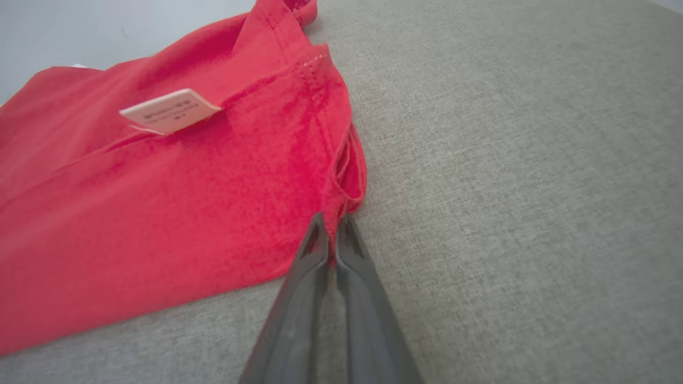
How far from the camera would you say the spot at pixel (618, 90) is? Tell me briefly.
I'd estimate 4.7 inches.
Measure how much further back the spot at pixel (624, 138) is relative to the spot at pixel (477, 346). Tell me briefly.
Approximately 1.2 inches.
Which is farther away in this picture, the spot at pixel (69, 208) or the spot at pixel (484, 255)? Tell me briefly.
That's the spot at pixel (69, 208).
Say which is nearer to the lens: the spot at pixel (463, 368) or the spot at pixel (412, 81). Tell me briefly.
The nearer one is the spot at pixel (463, 368).
Now find how far the spot at pixel (477, 346) is from the spot at pixel (69, 208). Tell me briefly.
About 6.6 inches, straight-line.
